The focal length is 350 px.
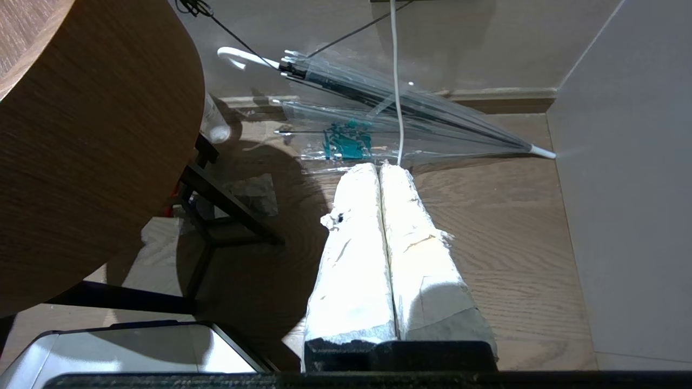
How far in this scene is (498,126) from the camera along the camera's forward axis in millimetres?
758

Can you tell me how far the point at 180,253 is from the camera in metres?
0.78

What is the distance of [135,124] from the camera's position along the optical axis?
0.866 ft

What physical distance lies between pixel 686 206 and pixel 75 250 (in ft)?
2.21

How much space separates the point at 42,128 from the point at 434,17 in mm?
562

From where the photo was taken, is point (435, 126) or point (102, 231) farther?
point (435, 126)

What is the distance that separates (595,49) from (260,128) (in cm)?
72.5

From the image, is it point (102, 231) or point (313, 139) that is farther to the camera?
point (313, 139)

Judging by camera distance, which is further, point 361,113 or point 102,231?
point 361,113

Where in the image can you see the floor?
(513, 243)

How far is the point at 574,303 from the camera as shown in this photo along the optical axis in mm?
697

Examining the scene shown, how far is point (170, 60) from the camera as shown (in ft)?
0.97

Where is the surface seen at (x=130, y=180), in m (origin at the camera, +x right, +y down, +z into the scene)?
(-0.176, -0.012, 0.278)

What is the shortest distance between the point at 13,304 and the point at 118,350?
218 millimetres

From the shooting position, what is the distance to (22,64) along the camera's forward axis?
0.19 metres

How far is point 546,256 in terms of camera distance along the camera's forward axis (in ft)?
2.38

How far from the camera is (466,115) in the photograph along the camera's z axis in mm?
720

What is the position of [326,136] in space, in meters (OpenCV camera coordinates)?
(-0.043, -0.123, 0.716)
